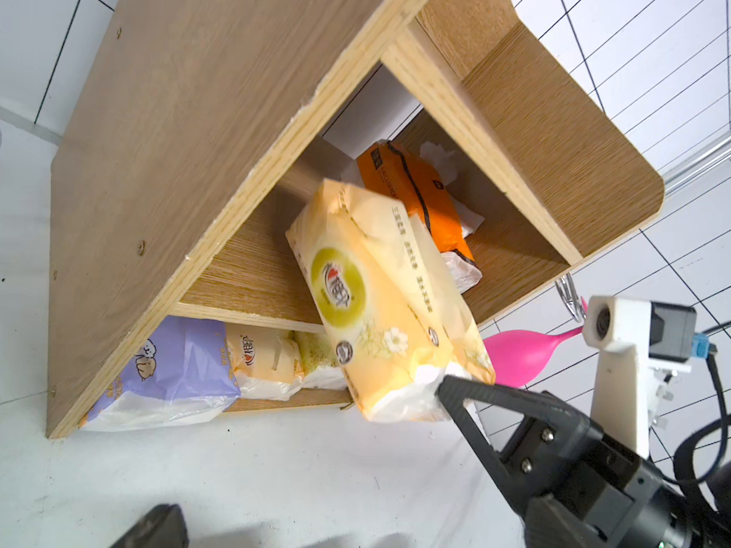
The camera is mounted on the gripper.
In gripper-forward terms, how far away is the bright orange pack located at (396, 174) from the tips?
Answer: The axial distance from the jaws to the bright orange pack located at (396, 174) is 12.7 inches.
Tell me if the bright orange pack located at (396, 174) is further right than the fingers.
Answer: Yes
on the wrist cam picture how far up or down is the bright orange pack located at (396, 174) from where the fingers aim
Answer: In the end effector frame, the vertical misalignment between the approach axis and the bright orange pack located at (396, 174) is 0.9 inches up.
